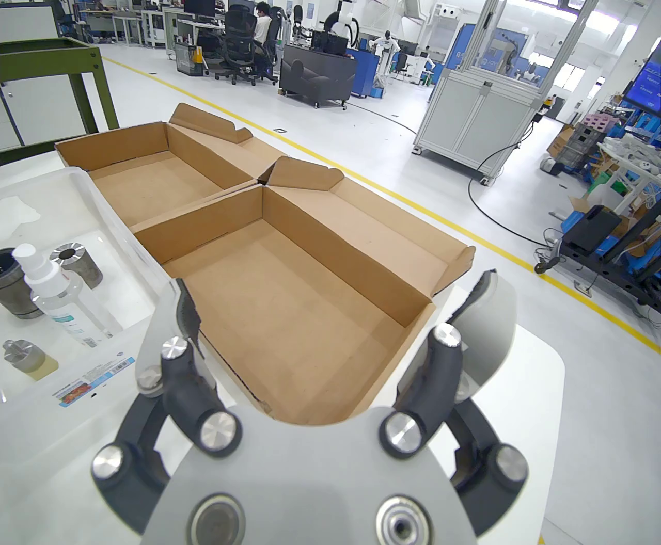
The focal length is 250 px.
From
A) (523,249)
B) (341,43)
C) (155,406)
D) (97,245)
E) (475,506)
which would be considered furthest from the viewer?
(341,43)

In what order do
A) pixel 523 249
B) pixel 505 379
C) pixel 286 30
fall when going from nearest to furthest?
pixel 505 379 < pixel 523 249 < pixel 286 30

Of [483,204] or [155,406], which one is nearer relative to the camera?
[155,406]

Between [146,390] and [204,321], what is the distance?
249 millimetres

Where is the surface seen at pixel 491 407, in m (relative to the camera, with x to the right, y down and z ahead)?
(0.209, 0.182, 0.291)

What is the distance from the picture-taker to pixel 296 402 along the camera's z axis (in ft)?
0.860

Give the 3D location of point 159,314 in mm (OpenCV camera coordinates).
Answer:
(-64, 21, 95)

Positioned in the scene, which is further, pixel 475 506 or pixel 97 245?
pixel 97 245

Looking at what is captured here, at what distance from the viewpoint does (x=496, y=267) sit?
1549 mm

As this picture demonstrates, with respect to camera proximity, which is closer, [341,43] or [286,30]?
[341,43]

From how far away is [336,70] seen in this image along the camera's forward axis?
327.5cm

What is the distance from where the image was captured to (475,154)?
252.9 centimetres

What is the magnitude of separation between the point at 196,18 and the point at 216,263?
5.076 metres

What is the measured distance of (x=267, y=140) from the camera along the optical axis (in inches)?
88.83

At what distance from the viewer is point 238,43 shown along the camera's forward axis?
11.006 ft

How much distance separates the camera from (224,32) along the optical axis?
11.567 feet

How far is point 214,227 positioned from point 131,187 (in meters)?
0.227

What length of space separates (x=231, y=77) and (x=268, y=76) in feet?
2.045

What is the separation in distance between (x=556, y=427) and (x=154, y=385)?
0.443 m

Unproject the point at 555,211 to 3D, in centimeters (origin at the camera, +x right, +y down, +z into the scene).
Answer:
(241.0, -51.4, 240.2)

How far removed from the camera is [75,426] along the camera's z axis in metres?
0.204

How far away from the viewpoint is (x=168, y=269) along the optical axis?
1.149 ft

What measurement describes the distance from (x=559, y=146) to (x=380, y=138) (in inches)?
109.36
